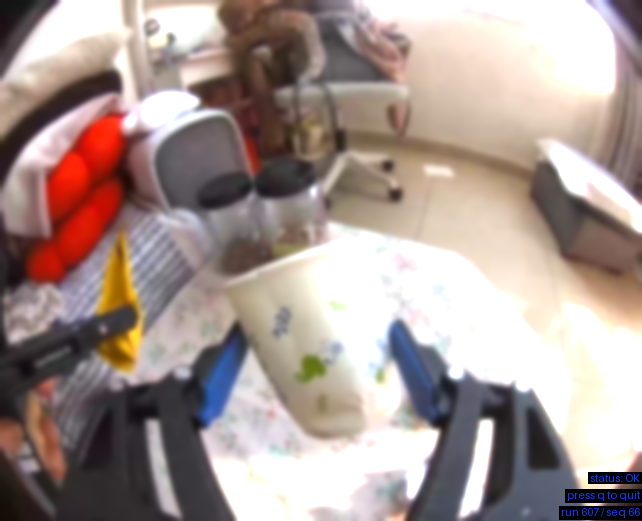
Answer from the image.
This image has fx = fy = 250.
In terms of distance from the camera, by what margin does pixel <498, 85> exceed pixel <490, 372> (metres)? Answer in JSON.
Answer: {"value_m": 0.629}
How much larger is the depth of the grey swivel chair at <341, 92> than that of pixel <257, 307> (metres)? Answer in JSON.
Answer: {"value_m": 0.560}
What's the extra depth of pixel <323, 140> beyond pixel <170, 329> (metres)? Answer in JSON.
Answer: {"value_m": 1.281}
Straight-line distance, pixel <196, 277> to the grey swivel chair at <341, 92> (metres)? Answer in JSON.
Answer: {"value_m": 0.681}
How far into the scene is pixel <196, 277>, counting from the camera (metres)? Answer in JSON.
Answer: {"value_m": 0.421}
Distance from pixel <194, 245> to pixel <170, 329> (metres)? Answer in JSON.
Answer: {"value_m": 0.159}
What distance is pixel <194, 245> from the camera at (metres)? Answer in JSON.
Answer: {"value_m": 0.414}
